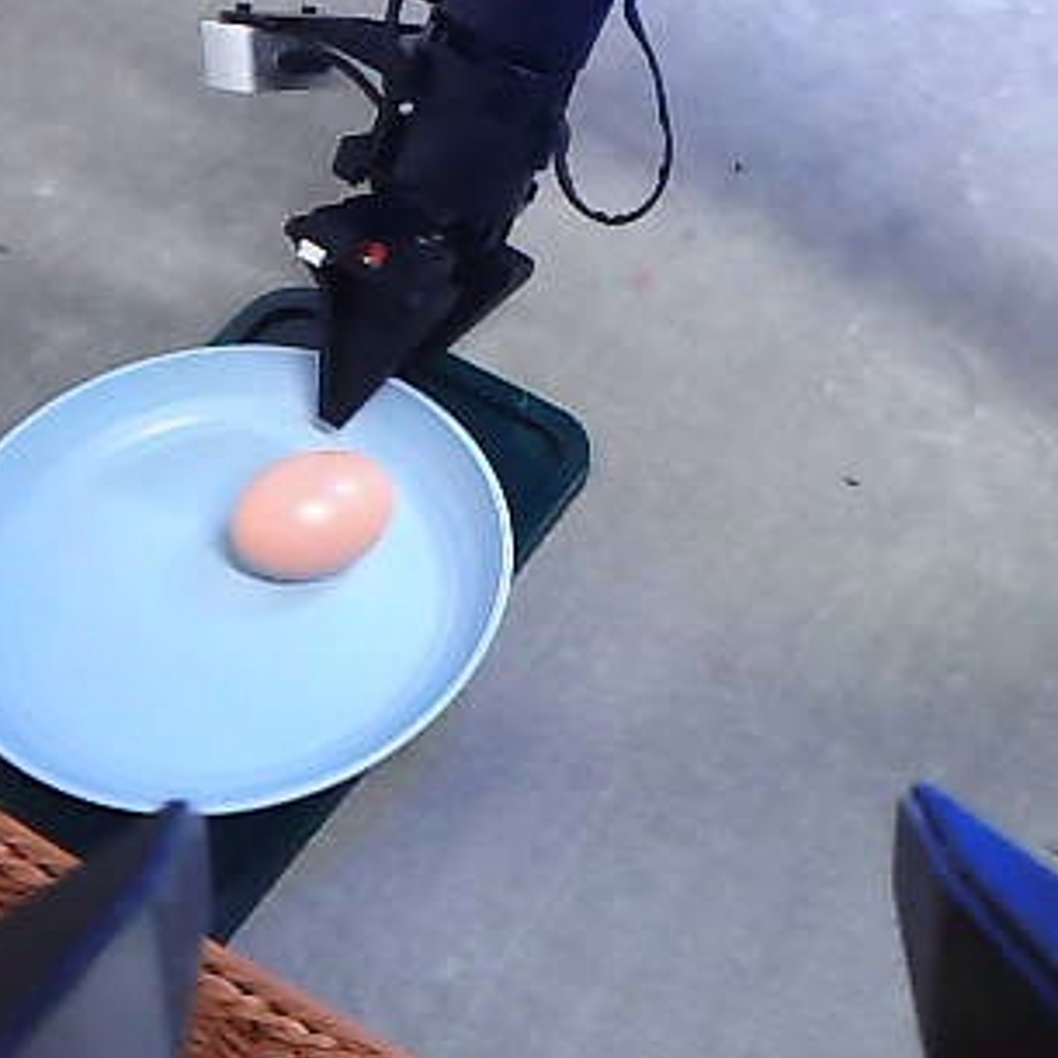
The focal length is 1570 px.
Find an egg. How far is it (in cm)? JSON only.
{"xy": [310, 511], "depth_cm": 57.2}
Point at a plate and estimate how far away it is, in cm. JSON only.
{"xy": [140, 674], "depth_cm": 55.3}
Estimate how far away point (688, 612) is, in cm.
58.9
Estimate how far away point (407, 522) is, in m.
0.599
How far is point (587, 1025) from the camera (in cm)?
49.0
